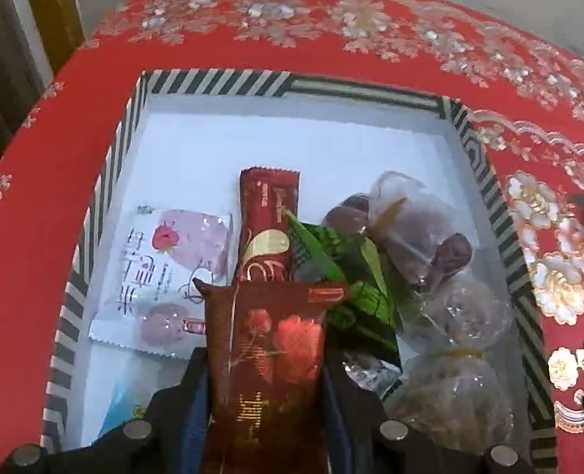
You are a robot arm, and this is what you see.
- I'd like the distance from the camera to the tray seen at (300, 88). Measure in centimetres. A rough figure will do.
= 24
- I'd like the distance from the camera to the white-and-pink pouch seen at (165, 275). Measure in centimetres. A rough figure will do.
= 16
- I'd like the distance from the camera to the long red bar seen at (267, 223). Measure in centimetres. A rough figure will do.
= 19
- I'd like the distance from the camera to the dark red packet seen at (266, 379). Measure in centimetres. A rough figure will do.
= 10
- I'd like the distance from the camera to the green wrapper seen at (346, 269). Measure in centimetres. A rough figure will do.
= 15
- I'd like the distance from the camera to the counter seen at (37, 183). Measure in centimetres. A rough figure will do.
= 20
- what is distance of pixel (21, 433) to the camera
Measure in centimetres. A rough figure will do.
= 13
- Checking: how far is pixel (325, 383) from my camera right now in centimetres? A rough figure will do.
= 10
